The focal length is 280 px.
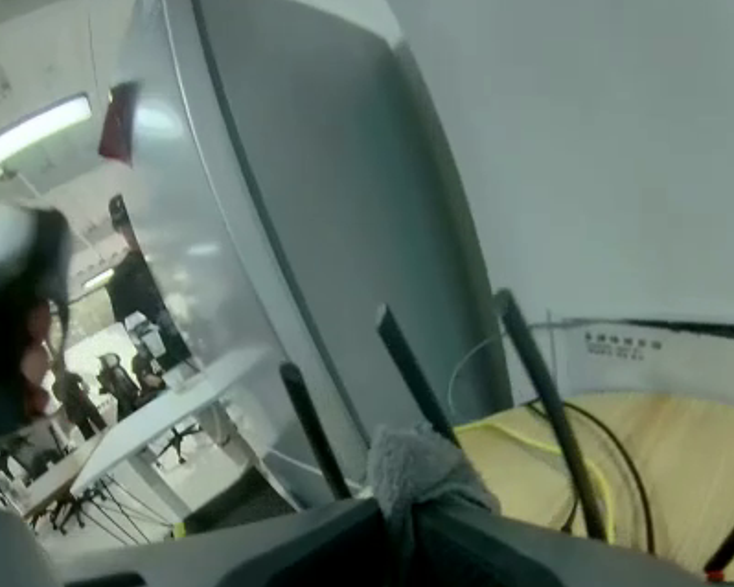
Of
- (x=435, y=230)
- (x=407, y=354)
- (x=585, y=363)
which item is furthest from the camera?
(x=435, y=230)

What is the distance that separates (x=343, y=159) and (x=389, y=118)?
8.18 inches

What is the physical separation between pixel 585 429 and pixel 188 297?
64.6 cm

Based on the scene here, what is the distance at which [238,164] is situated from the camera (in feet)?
1.002

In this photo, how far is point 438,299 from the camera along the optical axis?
587mm

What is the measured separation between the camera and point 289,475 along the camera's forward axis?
554 millimetres

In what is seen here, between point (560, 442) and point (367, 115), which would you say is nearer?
point (560, 442)

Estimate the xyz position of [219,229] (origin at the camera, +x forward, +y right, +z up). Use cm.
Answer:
(30.2, -16.3, 7.5)

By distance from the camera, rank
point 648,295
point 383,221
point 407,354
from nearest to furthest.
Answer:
point 407,354
point 648,295
point 383,221

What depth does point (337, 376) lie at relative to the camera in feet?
1.185

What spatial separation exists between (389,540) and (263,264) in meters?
0.289

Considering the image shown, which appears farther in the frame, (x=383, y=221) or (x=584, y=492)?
(x=383, y=221)

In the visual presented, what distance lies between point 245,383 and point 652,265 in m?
0.628

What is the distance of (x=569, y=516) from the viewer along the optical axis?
15.1 cm

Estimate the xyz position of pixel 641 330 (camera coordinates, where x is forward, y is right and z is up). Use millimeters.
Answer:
(253, 342, -27)

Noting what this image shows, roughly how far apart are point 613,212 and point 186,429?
336.2cm

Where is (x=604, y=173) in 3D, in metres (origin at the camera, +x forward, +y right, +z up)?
(0.260, 0.270, 0.158)

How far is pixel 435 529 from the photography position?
6.9 centimetres

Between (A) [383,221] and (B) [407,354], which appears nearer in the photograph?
(B) [407,354]

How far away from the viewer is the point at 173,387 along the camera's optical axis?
3.354 ft

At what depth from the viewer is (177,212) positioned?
0.366 metres

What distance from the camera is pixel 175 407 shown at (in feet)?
2.704

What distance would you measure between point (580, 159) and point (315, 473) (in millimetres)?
607
